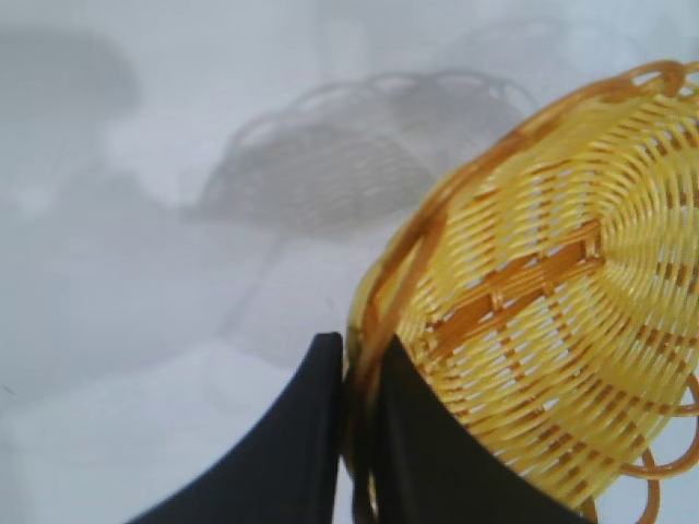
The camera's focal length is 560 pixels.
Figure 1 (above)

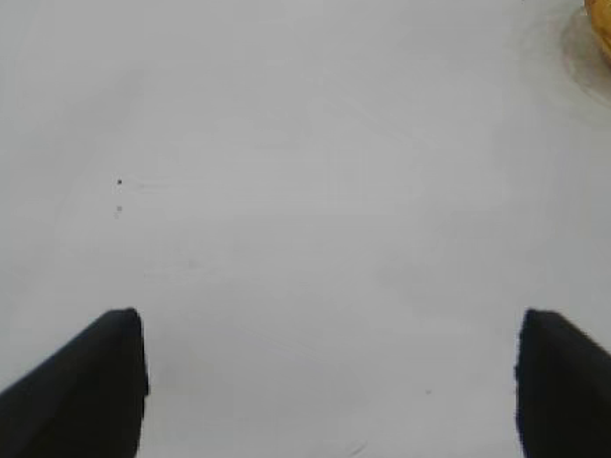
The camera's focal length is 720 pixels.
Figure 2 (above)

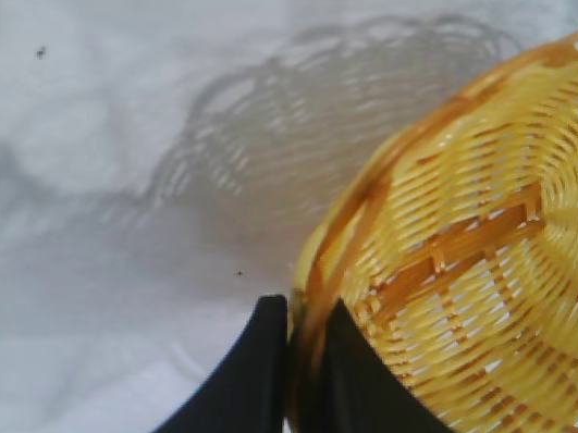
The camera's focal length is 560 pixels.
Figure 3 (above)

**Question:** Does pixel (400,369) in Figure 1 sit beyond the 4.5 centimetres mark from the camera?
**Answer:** yes

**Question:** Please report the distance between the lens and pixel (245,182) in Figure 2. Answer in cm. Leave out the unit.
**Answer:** 43.3

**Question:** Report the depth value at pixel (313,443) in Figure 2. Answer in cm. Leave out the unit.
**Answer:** 34.9

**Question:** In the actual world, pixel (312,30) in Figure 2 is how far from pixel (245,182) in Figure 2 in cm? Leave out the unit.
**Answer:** 13.6

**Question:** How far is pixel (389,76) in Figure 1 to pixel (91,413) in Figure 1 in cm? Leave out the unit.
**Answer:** 18.9

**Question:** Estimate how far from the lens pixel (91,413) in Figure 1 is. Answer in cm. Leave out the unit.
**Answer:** 23.1

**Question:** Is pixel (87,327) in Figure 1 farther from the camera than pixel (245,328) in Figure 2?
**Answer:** no

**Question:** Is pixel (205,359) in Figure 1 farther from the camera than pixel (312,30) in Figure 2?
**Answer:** no

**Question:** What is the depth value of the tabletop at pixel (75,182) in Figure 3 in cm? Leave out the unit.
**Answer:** 15.8

